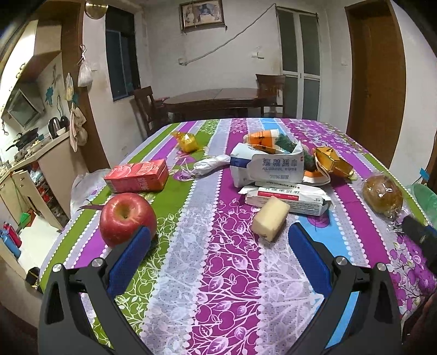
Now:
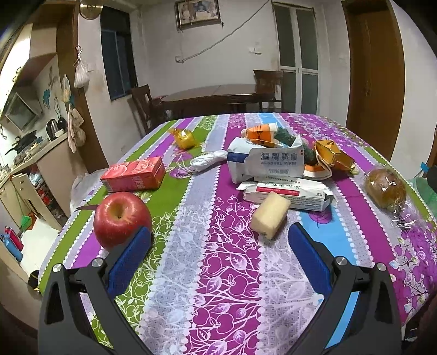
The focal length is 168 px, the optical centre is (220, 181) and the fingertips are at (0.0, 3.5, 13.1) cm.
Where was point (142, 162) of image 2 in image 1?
[146, 164]
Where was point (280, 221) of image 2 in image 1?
[280, 224]
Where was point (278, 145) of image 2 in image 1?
[279, 151]
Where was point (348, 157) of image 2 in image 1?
[347, 163]
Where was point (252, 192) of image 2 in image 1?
[253, 196]
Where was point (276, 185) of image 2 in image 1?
[276, 189]
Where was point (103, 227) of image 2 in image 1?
[109, 226]
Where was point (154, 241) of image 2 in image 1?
[157, 241]
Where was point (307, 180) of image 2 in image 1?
[306, 186]
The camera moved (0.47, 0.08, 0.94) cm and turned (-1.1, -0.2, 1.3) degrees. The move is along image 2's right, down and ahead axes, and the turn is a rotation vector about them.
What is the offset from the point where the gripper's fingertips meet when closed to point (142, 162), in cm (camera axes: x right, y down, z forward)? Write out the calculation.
Match in image 1: (146, 164)
Lens distortion: small
Corrected for the turn = (146, 164) rotated by (1.1, 0.2, -1.3) degrees = (146, 162)
Parallax in x = 146 - 142 = 4 px, too small to triangulate
Depth ≈ 29.2 cm
Right of the camera ≈ -14.7 cm
Down from the camera ≈ -3.5 cm
Offset = (right, down, depth) - fingertips = (-14.7, -3.5, 29.2) - (0.0, 3.5, 13.1) = (-14.7, -7.0, 16.1) cm
Would the fingertips close on that exact spot? no
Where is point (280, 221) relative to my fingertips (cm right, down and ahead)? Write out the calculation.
Match in image 1: (280, 224)
Lens distortion: small
Corrected for the turn = (280, 224) rotated by (1.1, 0.2, -1.3) degrees = (281, 219)
Parallax in y = 219 - 221 = -2 px, too small to triangulate
Depth ≈ 17.2 cm
Right of the camera ≈ 6.6 cm
Down from the camera ≈ 4.4 cm
Offset = (right, down, depth) - fingertips = (6.6, 4.4, 17.2) - (0.0, 3.5, 13.1) = (6.6, 0.9, 4.1) cm
Would the fingertips close on that exact spot? no
